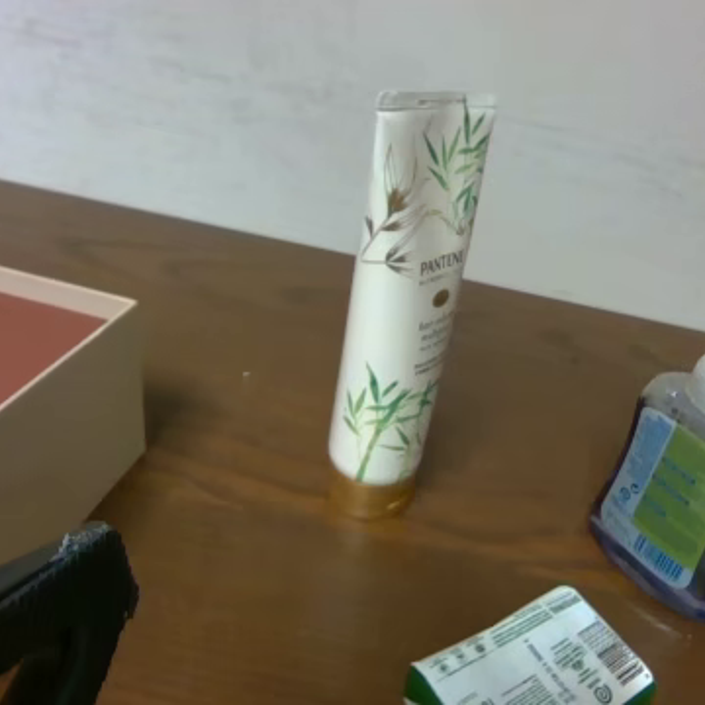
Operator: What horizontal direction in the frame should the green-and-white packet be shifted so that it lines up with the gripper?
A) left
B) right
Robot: A) left
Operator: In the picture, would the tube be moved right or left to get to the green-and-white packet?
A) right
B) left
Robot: A) right
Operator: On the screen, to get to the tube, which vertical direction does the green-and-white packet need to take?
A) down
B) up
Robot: B) up
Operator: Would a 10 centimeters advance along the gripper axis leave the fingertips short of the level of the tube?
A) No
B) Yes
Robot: B) Yes
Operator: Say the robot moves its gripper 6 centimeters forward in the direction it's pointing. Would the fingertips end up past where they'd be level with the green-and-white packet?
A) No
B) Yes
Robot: A) No
